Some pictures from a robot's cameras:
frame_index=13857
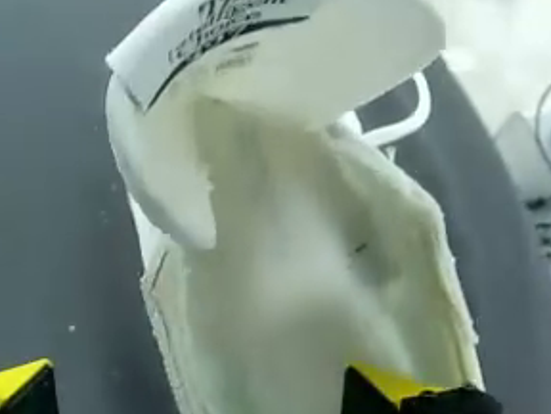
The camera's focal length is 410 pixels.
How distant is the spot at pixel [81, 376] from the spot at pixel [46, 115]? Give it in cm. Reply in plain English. Somewhere around 16.3 cm.
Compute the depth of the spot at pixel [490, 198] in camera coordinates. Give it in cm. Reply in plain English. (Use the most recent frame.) Estimated at 21.7 cm.
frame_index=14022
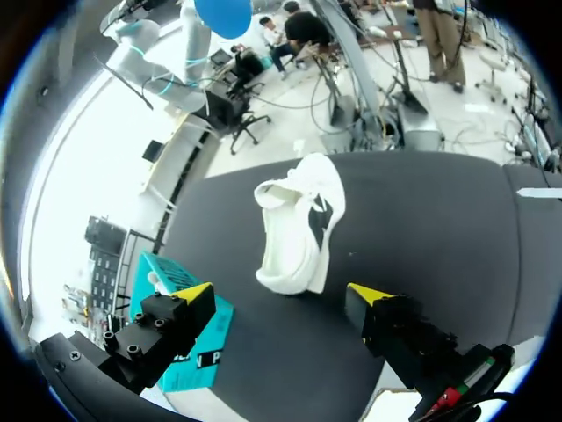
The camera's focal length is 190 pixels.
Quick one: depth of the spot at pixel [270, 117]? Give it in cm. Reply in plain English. Somewhere near 220.5 cm.
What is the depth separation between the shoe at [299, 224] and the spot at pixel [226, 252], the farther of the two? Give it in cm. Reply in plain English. By about 20.1 cm.
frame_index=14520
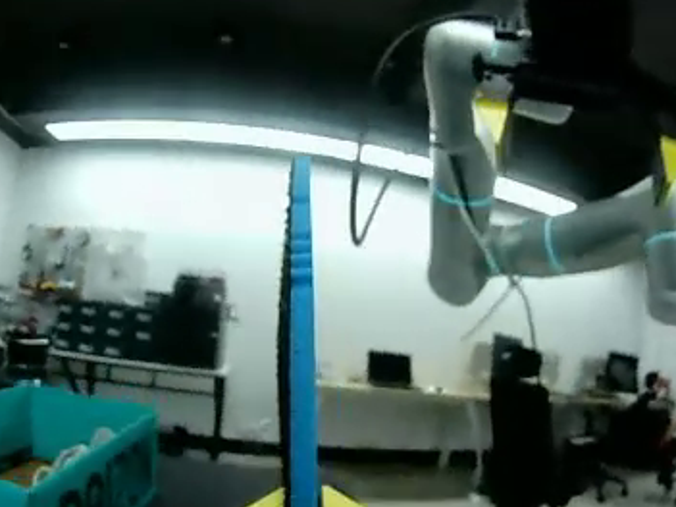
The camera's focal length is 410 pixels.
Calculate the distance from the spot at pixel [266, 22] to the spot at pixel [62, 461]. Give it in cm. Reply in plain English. ~318.2 cm
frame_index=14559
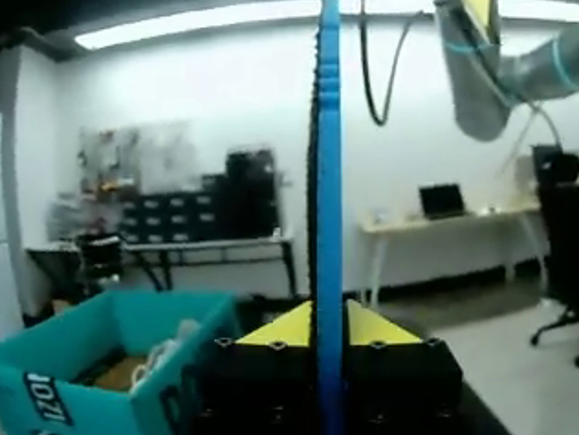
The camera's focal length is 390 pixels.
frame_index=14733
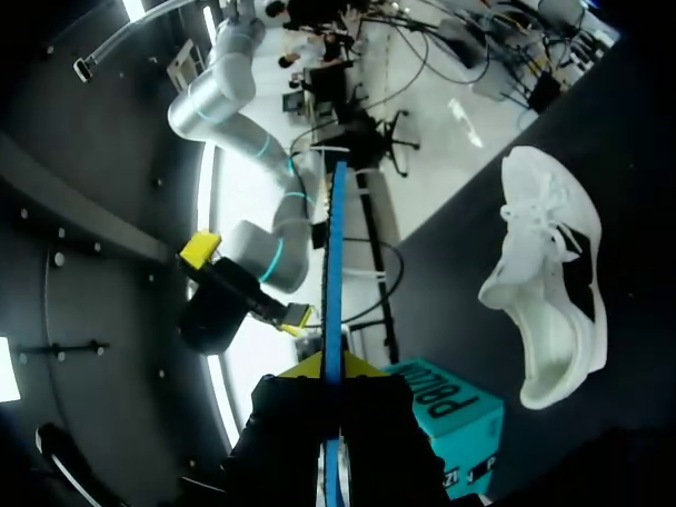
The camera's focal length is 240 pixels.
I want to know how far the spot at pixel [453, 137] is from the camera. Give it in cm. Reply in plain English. The camera is 133.9 cm from the spot at pixel [453, 137].
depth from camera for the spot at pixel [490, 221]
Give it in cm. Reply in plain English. 33.0 cm from the camera.
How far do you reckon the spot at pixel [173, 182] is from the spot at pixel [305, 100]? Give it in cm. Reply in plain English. About 273.9 cm, straight-line.
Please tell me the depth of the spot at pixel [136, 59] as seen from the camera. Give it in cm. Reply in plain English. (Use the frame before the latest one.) 331.2 cm, roughly.
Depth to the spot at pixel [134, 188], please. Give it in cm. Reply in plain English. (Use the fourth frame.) Looks like 305.3 cm.
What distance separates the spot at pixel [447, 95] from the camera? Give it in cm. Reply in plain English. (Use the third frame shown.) Close to 42.7 cm.
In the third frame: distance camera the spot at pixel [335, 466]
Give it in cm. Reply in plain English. Close to 292.1 cm.
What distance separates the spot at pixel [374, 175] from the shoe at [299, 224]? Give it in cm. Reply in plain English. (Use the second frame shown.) 19.6 cm or so.
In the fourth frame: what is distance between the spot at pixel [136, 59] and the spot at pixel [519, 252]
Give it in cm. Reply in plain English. Looks like 409.5 cm.
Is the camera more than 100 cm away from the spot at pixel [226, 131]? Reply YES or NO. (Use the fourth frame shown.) YES
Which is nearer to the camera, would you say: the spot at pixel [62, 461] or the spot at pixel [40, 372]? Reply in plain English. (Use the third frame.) the spot at pixel [62, 461]
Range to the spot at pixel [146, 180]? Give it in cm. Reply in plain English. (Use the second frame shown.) About 205.7 cm from the camera.
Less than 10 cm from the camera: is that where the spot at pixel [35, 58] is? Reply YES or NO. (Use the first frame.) NO
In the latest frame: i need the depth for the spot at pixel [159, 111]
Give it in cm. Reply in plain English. Estimated at 270.5 cm.
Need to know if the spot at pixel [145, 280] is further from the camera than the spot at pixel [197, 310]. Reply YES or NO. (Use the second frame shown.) YES
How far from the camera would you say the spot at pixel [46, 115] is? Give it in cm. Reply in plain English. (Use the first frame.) 22.4 cm from the camera.
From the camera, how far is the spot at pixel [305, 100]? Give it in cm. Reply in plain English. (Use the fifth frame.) Looks like 365.9 cm.
